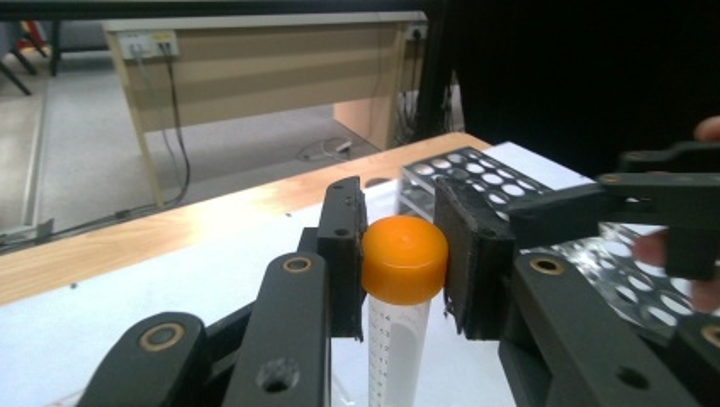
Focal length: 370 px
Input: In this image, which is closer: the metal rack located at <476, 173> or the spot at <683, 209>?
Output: The spot at <683, 209>.
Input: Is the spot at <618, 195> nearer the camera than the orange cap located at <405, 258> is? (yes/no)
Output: No.
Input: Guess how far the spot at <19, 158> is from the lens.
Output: 1822 millimetres.
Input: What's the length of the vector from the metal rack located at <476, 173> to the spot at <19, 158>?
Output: 2334 millimetres.
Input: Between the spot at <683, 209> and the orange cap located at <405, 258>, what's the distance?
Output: 119 millimetres.
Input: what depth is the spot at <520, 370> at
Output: 67 millimetres.
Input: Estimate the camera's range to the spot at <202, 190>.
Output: 1663 millimetres.
